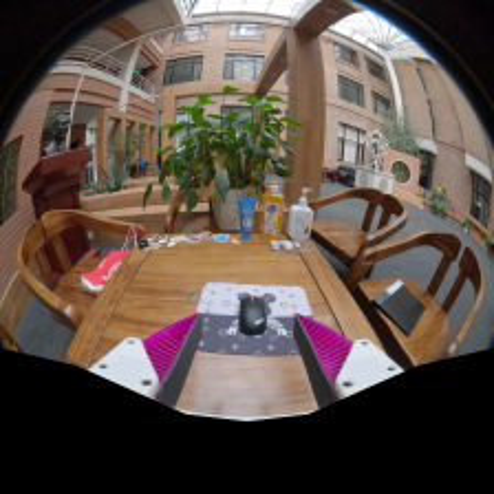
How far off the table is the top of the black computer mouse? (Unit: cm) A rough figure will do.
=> 3
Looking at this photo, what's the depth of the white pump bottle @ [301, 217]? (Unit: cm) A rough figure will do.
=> 69
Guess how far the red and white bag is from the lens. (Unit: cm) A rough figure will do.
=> 59
